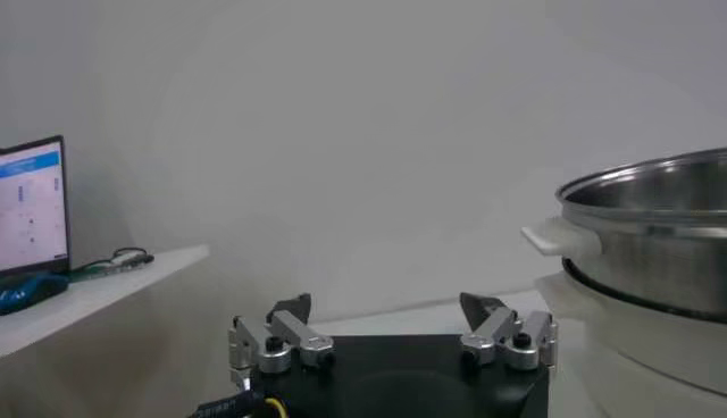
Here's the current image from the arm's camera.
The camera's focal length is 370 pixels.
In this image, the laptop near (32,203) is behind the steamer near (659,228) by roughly 42 centimetres.
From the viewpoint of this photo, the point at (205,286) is 77 centimetres away.
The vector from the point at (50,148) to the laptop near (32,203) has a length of 11 centimetres.
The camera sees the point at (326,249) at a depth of 72 centimetres.
